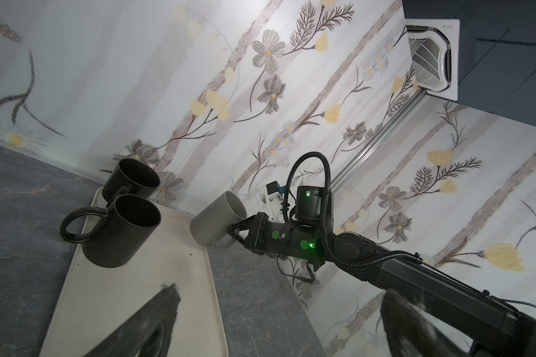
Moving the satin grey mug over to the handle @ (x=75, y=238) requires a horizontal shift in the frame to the left.
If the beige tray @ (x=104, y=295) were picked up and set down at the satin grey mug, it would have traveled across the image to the right.
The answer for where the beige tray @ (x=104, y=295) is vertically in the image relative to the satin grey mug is down.
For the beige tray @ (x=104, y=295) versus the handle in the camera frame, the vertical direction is down.
